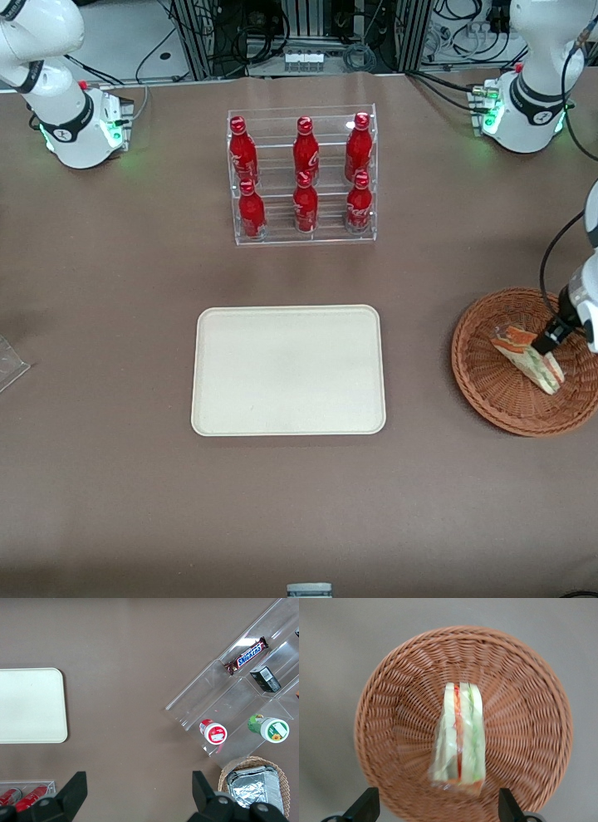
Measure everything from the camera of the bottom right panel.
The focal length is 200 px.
left or right from the jaws to the basket at x=525, y=697 - Right.
TCP lateral offset to the sandwich at x=460, y=738 - 18 millimetres to the right.
TCP to the sandwich at x=460, y=738 along tool axis - 64 millimetres.
gripper advance needed to reach the basket at x=525, y=697 - 147 millimetres.
